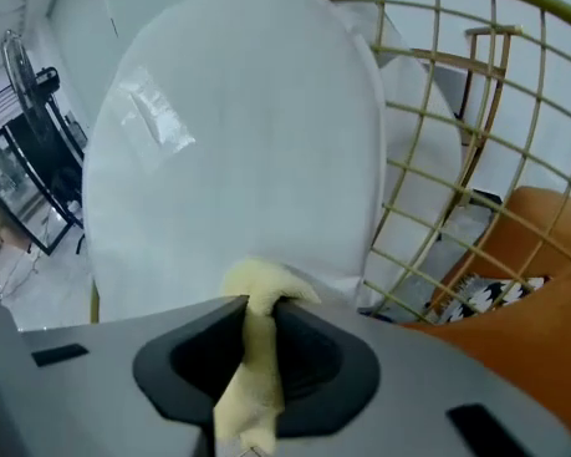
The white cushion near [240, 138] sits 13.4 centimeters from the camera.
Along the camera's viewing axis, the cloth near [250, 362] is 10.5 centimeters out.
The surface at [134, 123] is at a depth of 13.4 centimeters.
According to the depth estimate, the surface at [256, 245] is 15.6 centimeters from the camera.
